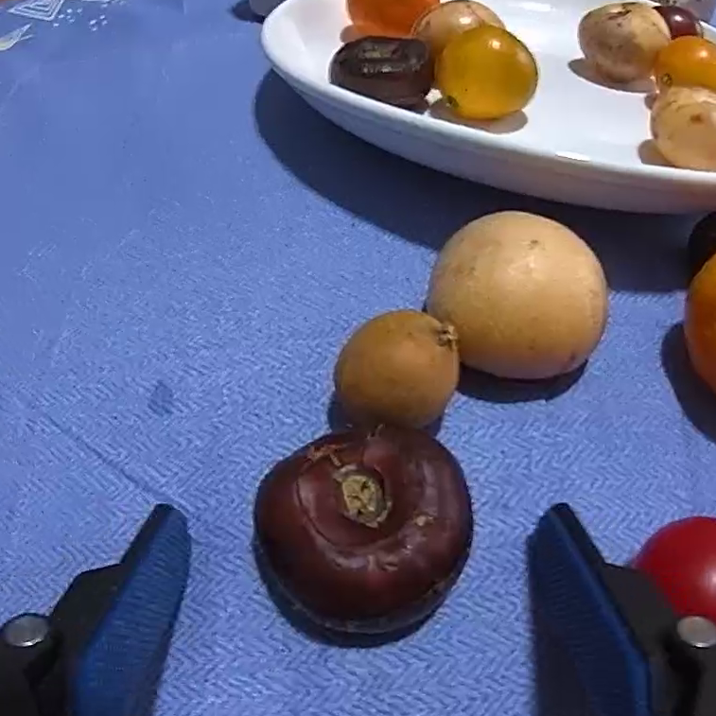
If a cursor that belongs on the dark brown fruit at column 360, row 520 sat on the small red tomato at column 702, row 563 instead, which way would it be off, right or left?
right
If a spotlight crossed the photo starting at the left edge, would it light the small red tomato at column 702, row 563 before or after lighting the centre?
after
